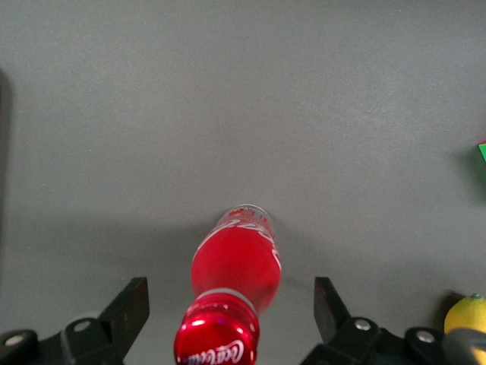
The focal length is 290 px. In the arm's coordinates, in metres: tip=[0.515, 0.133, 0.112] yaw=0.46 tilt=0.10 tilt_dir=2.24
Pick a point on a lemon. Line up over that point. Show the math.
Lemon: at (468, 312)
Going straight down, the gripper lands at: (228, 283)
Error right in the image ≈ 0.199 m
Error up in the image ≈ -0.067 m
Image right, in the arm's axes = (cos(yaw), sin(yaw)) = (cos(0.46), sin(0.46)) = (0.896, 0.444)
Image up, in the arm's axes = (-sin(yaw), cos(yaw)) = (-0.444, 0.896)
Move = error right × image right + error up × image up = 0.199 × (0.896, 0.444) + (-0.067) × (-0.444, 0.896) = (0.208, 0.028) m
Target = tip + move = (0.515, 0.133) + (0.208, 0.028) = (0.723, 0.161) m
Length of the move = √(0.208² + 0.028²) = 0.210 m
Already lined up (within 0.02 m)? 0.210 ≥ 0.02, so no
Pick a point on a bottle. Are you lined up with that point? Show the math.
Bottle: at (235, 269)
Going straight down, the gripper lands at: (228, 283)
Error right in the image ≈ 0.004 m
Error up in the image ≈ 0.011 m
Image right, in the arm's axes = (cos(yaw), sin(yaw)) = (cos(0.46), sin(0.46)) = (0.896, 0.444)
Image up, in the arm's axes = (-sin(yaw), cos(yaw)) = (-0.444, 0.896)
Move = error right × image right + error up × image up = 0.004 × (0.896, 0.444) + 0.011 × (-0.444, 0.896) = (-0.001, 0.012) m
Target = tip + move = (0.515, 0.133) + (-0.001, 0.012) = (0.514, 0.145) m
Length of the move = √((-0.001)² + 0.012²) = 0.012 m
Lined up (within 0.02 m)? 0.012 < 0.02, so yes
